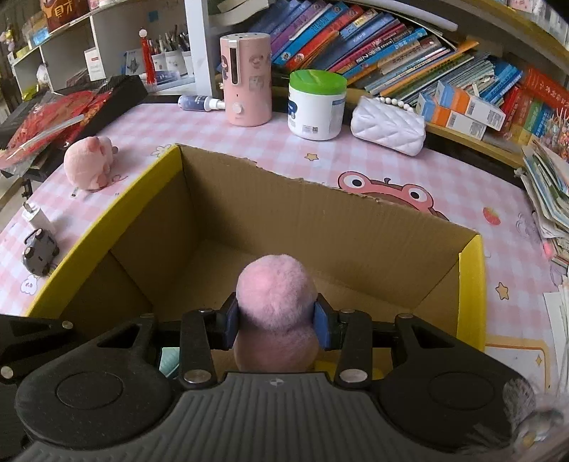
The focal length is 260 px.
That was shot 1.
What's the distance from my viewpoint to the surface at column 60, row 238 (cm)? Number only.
29.5
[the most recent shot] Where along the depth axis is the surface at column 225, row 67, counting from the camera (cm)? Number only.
37.8
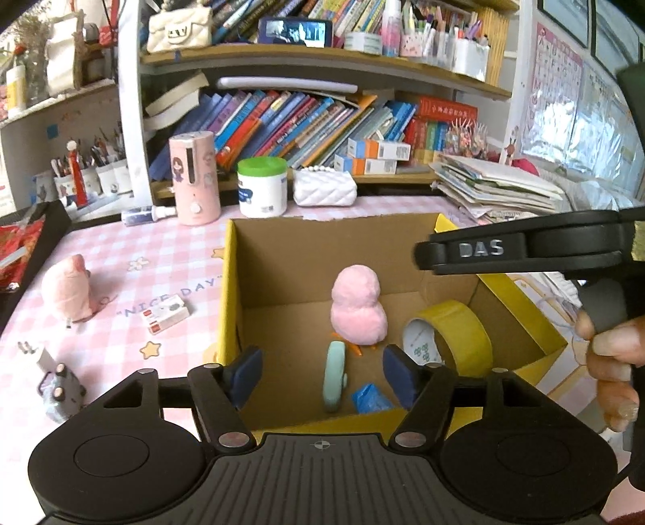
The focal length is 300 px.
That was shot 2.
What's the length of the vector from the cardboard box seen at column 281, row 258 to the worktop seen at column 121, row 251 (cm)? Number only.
34.3
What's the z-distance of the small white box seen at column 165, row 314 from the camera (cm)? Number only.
32.4
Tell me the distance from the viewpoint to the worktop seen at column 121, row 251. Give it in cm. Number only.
45.3
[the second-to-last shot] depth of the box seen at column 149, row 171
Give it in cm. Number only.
18.3
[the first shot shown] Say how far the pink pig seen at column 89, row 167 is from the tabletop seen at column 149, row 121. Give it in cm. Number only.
22.6
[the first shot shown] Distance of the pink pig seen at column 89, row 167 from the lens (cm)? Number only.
32.5
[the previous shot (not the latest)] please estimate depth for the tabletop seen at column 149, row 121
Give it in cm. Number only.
49.7
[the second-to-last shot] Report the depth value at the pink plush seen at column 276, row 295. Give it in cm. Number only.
11.1
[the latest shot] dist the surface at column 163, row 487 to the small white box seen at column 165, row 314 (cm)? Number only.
32.4
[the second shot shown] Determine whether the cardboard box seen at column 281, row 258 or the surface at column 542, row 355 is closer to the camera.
surface at column 542, row 355
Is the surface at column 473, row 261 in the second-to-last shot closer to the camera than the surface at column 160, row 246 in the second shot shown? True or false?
true
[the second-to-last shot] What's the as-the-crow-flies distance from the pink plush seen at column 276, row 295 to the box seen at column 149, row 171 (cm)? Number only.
14.1
